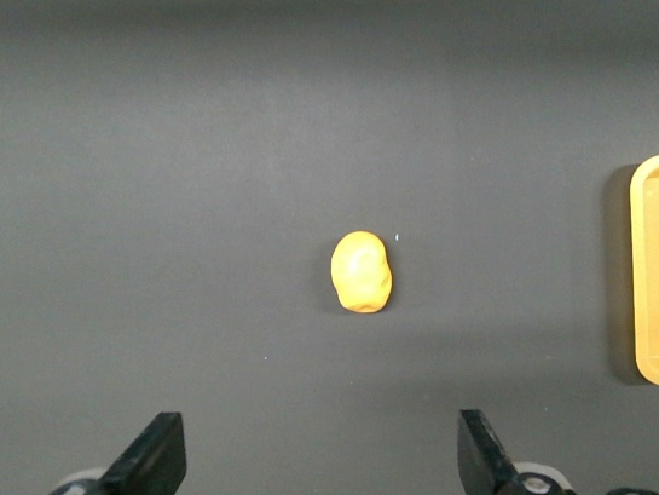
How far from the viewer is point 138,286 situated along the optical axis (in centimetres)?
57.1

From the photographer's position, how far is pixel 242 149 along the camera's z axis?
558 millimetres

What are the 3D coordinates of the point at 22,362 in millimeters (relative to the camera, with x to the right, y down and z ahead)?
(-377, 142, 586)

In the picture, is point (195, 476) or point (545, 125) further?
point (195, 476)

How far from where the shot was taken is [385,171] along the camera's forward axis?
21.46 inches

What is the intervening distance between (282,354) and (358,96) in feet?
1.033

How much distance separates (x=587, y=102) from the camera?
52.4cm

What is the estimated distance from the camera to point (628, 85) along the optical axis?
0.520m

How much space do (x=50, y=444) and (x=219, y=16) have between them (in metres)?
0.558

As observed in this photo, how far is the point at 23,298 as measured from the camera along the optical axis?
58.4 centimetres

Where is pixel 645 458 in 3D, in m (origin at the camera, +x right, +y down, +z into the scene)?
(0.373, 0.249, 0.524)

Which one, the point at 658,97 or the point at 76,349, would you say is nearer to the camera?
the point at 658,97

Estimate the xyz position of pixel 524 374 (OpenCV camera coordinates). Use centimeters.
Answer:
(22.9, 15.0, 53.5)

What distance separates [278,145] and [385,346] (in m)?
0.267

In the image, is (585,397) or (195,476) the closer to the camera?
(585,397)

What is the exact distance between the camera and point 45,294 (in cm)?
58.1

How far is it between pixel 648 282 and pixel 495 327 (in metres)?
0.182

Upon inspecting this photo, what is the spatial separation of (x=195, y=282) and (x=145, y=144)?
173mm

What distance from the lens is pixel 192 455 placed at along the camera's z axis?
0.570 meters

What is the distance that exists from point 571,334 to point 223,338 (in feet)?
1.351

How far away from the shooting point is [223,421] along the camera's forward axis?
1.858 ft
